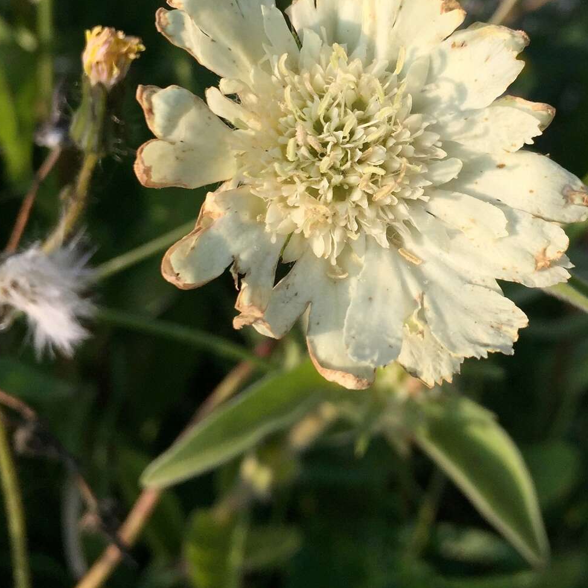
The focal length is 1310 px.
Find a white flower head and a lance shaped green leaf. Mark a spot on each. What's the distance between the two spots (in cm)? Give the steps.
White flower head: at (358, 160), depth: about 13.5 cm
Lance shaped green leaf: at (238, 425), depth: about 14.4 cm
Difference across the image: about 3.2 cm
Depth difference = 14.4 - 13.5 = 0.9 cm
Straight-line distance = sqrt(difference across the image^2 + depth difference^2) = sqrt(3.2^2 + 0.9^2) = 3.3 cm
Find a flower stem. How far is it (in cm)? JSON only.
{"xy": [11, 517], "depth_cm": 14.2}
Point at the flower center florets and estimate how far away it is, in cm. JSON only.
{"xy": [337, 151], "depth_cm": 13.4}
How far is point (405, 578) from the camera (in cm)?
19.0
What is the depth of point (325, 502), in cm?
21.0
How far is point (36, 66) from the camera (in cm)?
18.6
